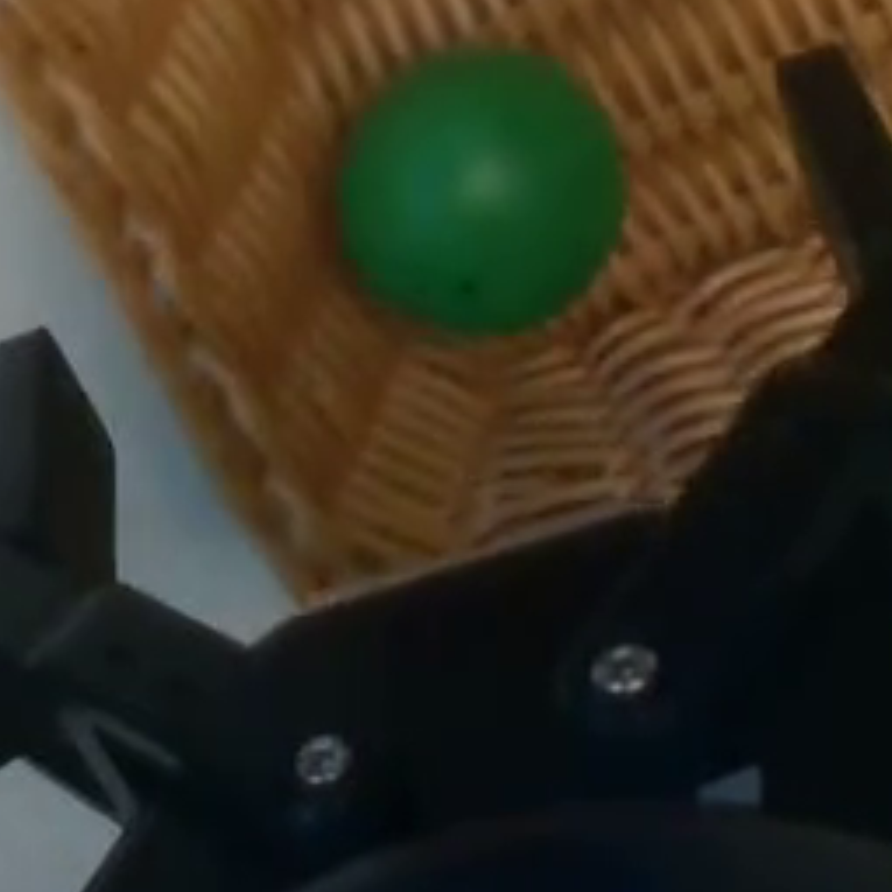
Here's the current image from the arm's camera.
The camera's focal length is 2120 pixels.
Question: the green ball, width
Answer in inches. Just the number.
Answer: 1.7

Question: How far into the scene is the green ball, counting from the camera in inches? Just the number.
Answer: 12.6

